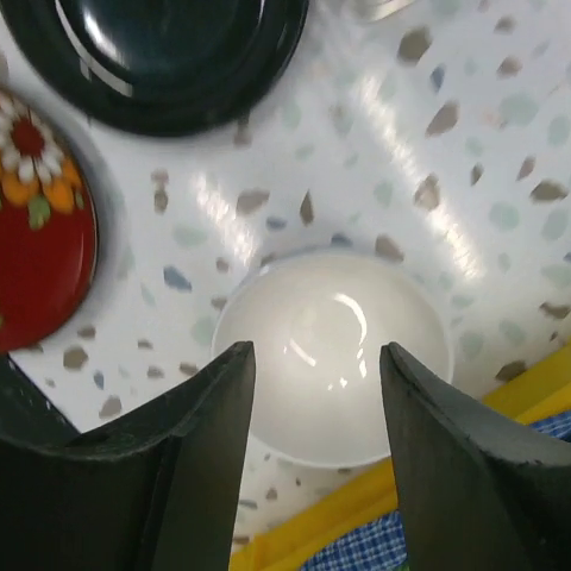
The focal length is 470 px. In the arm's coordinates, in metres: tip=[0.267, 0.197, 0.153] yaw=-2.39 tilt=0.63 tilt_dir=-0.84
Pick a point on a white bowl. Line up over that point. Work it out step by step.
White bowl: at (319, 312)
Going straight down, the gripper lands at: (314, 270)
Offset right in the image ~ 0.003 m
Offset up in the image ~ -0.029 m
Image right, in the arm's axes = (cos(yaw), sin(yaw)) = (cos(-2.39), sin(-2.39)) = (-0.731, -0.683)
Image up, in the arm's axes = (-sin(yaw), cos(yaw)) = (0.683, -0.731)
Move = offset right * image right + offset up * image up = 0.003 * (-0.731, -0.683) + (-0.029) * (0.683, -0.731) = (-0.022, 0.019) m
New position = tip + move = (0.267, 0.197) + (-0.022, 0.019) = (0.245, 0.216) m
Length of the move = sqrt((-0.022)**2 + 0.019**2) = 0.029 m
Already lined up (within 0.02 m)? 0.029 >= 0.02, so no
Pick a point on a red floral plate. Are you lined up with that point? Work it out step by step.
Red floral plate: at (13, 223)
Going straight down, the gripper lands at: (314, 270)
Offset right in the image ~ -0.172 m
Offset up in the image ~ 0.027 m
Image right, in the arm's axes = (cos(yaw), sin(yaw)) = (cos(-2.39), sin(-2.39)) = (-0.731, -0.683)
Image up, in the arm's axes = (-sin(yaw), cos(yaw)) = (0.683, -0.731)
Move = offset right * image right + offset up * image up = -0.172 * (-0.731, -0.683) + 0.027 * (0.683, -0.731) = (0.144, 0.098) m
New position = tip + move = (0.267, 0.197) + (0.144, 0.098) = (0.411, 0.295) m
Length of the move = sqrt(0.144**2 + 0.098**2) = 0.174 m
Lined up (within 0.02 m)? 0.174 >= 0.02, so no
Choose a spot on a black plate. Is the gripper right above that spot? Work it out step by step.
Black plate: at (33, 24)
Going straight down, the gripper lands at: (314, 270)
Offset right in the image ~ -0.136 m
Offset up in the image ~ 0.124 m
Image right, in the arm's axes = (cos(yaw), sin(yaw)) = (cos(-2.39), sin(-2.39)) = (-0.731, -0.683)
Image up, in the arm's axes = (-sin(yaw), cos(yaw)) = (0.683, -0.731)
Move = offset right * image right + offset up * image up = -0.136 * (-0.731, -0.683) + 0.124 * (0.683, -0.731) = (0.184, 0.002) m
New position = tip + move = (0.267, 0.197) + (0.184, 0.002) = (0.451, 0.199) m
Length of the move = sqrt(0.184**2 + 0.002**2) = 0.184 m
Lined up (within 0.02 m)? 0.184 >= 0.02, so no
